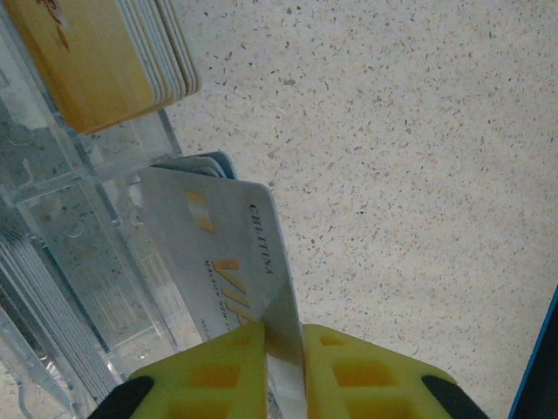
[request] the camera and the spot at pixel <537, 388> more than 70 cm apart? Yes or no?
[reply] No
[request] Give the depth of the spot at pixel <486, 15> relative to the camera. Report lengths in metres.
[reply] Close to 0.260 m.
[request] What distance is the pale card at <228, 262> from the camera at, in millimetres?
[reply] That's 95 mm.
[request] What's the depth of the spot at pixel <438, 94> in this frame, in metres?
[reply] Roughly 0.255 m.
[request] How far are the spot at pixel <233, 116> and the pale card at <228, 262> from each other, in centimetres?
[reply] They're about 12.0 cm apart.
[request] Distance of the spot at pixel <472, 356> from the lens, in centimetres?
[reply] Roughly 34.8 cm from the viewpoint.
